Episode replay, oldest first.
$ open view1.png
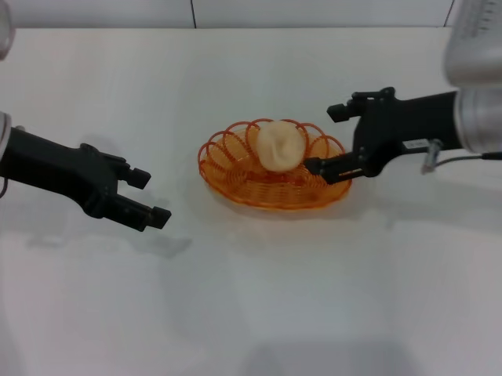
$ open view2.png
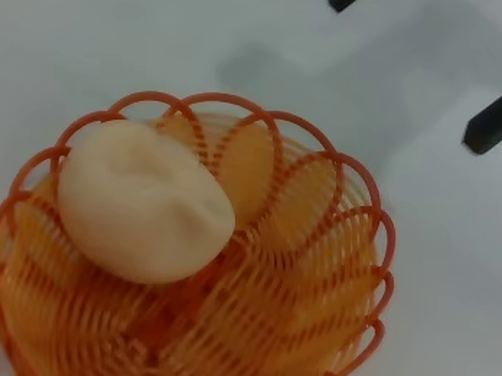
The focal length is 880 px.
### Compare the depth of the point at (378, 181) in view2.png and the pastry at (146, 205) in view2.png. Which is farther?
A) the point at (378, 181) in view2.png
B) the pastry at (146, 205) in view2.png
A)

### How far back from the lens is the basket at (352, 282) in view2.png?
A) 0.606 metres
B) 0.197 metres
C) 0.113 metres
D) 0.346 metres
D)

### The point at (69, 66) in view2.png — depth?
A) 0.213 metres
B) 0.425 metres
B)

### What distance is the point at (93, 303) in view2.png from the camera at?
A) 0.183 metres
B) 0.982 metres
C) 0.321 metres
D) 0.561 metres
C)

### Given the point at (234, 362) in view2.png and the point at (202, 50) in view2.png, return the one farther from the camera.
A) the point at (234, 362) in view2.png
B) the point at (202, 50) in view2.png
B)

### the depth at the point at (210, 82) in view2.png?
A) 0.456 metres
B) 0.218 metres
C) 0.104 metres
A)

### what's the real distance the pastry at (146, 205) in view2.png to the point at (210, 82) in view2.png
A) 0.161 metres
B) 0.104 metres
A)

